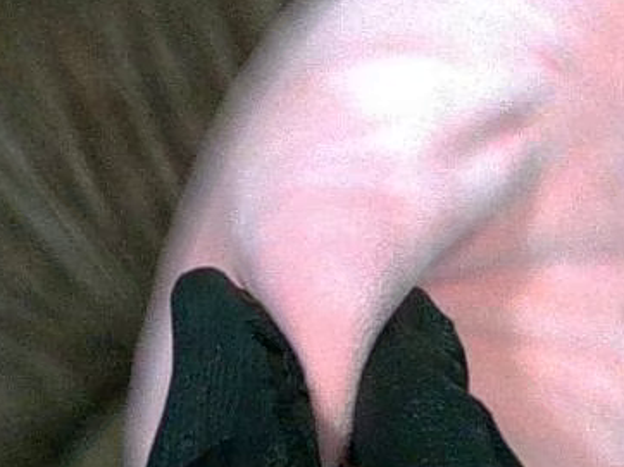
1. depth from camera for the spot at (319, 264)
7.9 centimetres
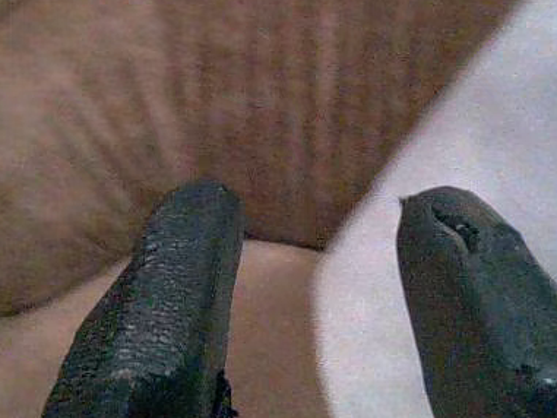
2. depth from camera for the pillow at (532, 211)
36.5 centimetres
